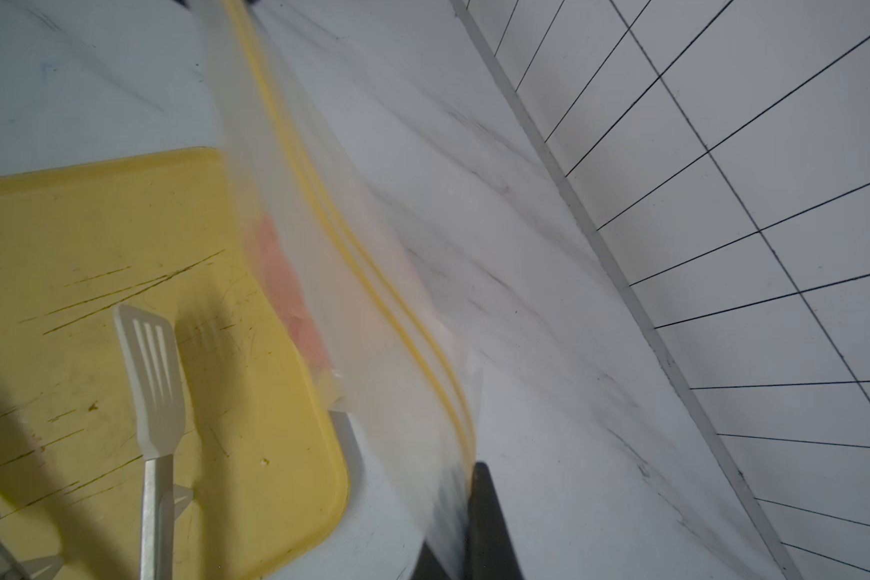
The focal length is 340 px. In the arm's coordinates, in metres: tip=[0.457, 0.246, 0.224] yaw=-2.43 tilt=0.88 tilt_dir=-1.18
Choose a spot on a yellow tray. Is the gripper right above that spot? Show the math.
Yellow tray: at (115, 232)
Where the gripper would land: (379, 443)
Error right in the image: about -0.211 m
Error up in the image: about 0.140 m
Image right, in the arm's axes = (cos(yaw), sin(yaw)) = (cos(-2.43), sin(-2.43)) = (-0.757, -0.653)
Image up, in the arm's axes = (-sin(yaw), cos(yaw)) = (0.653, -0.757)
Move = error right * image right + error up * image up = -0.211 * (-0.757, -0.653) + 0.140 * (0.653, -0.757) = (0.251, 0.032) m
New position = tip + move = (0.457, 0.246) + (0.251, 0.032) = (0.708, 0.278) m
Distance to move = sqrt(0.251^2 + 0.032^2) = 0.253 m
Lined up (within 0.02 m)? 0.253 >= 0.02, so no
